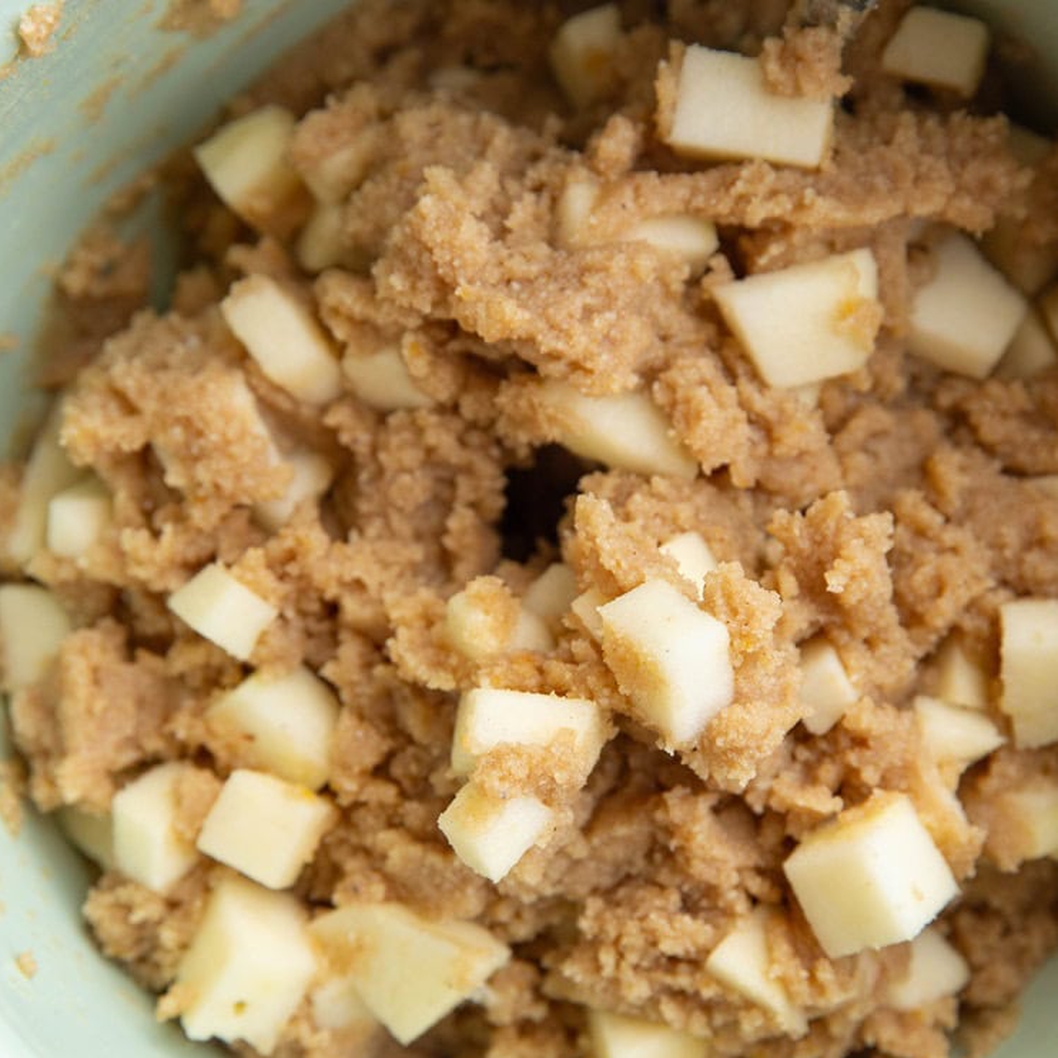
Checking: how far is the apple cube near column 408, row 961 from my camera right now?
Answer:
28.6 cm
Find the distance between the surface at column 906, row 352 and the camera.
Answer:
29.7 cm
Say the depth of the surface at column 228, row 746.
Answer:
29.1 cm
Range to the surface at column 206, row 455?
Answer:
28.7 cm
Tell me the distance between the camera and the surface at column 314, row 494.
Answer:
29.7 cm
